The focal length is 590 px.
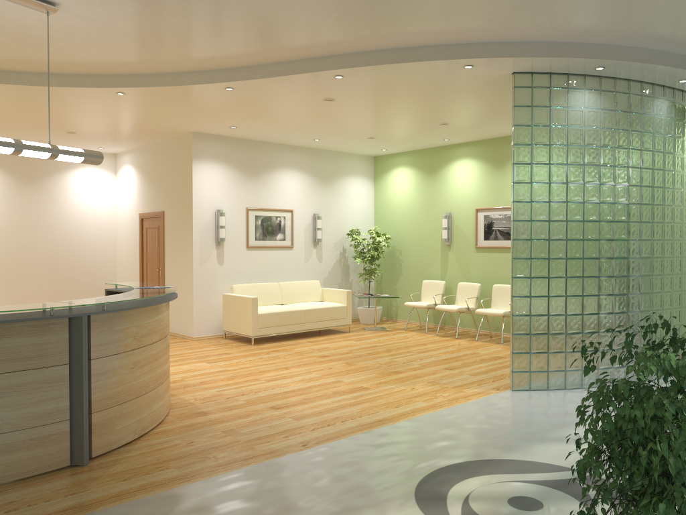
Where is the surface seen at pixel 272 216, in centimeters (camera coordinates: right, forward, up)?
(-126, 1057, 72)

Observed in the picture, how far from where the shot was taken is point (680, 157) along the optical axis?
6.96m

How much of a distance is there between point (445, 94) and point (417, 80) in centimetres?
78

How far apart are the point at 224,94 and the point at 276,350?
368cm

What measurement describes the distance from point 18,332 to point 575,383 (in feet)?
17.5

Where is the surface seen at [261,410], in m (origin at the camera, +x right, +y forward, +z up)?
(-0.76, 5.56, -1.43)

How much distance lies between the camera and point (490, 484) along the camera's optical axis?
152 inches

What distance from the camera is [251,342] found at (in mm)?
9334

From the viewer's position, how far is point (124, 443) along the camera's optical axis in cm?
458

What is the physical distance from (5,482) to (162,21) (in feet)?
12.5

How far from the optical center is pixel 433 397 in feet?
19.8

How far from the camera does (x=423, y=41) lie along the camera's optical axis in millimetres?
5716

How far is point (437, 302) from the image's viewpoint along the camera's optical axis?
1075 centimetres

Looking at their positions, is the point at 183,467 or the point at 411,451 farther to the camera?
the point at 411,451

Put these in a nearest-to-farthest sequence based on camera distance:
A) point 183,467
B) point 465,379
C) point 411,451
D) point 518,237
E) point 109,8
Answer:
point 183,467, point 411,451, point 109,8, point 518,237, point 465,379

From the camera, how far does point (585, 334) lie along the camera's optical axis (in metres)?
6.38

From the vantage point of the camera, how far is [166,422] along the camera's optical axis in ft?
17.1

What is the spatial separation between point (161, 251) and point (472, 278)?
5.47 m

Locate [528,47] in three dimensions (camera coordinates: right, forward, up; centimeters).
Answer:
(178, 571, 202)

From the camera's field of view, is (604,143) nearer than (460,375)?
Yes

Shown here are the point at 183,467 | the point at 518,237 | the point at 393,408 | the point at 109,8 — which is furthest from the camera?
the point at 518,237

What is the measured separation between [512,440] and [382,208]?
25.6 ft
